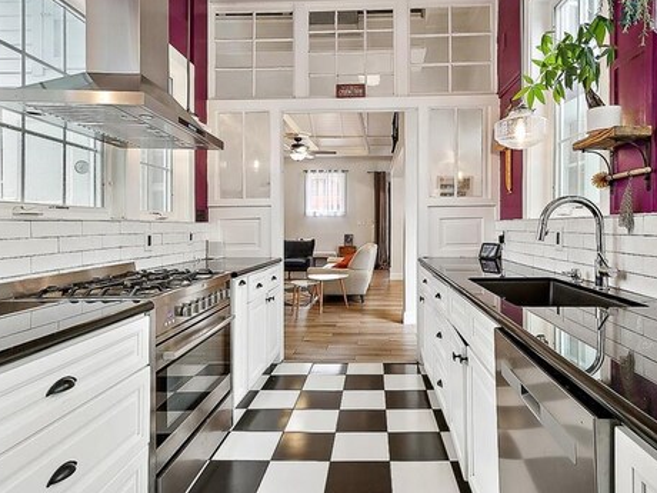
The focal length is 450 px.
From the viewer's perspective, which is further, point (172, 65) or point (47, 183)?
point (172, 65)

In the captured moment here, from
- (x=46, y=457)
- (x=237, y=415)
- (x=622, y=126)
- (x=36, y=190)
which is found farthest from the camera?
(x=237, y=415)

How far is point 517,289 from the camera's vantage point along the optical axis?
2.12 m

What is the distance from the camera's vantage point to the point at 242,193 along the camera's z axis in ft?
12.7

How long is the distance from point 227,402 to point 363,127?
6.68 m

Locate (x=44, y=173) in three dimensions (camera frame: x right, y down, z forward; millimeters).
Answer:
(-1292, -340, 2184)

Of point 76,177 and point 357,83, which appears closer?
point 76,177

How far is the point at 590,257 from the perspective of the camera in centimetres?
194

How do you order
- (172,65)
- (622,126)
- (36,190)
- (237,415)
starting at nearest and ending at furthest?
1. (622,126)
2. (36,190)
3. (237,415)
4. (172,65)

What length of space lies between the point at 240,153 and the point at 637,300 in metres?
3.16

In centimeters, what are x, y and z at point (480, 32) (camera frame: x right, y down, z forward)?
(129, -181, 362)

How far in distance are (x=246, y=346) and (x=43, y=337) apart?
68.6 inches

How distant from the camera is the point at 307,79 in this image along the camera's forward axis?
148 inches

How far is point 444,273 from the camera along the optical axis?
230cm

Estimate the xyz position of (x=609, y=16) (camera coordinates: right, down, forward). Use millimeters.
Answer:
(1235, -1012, 1833)

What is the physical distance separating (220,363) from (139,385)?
85 cm

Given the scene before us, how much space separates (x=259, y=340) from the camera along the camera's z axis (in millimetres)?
3089

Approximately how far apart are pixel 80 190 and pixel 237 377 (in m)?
1.30

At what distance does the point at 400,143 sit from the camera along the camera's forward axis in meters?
6.40

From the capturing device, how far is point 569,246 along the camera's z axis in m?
2.15

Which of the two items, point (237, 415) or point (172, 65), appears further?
point (172, 65)

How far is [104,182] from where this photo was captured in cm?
258

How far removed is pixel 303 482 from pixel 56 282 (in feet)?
4.47
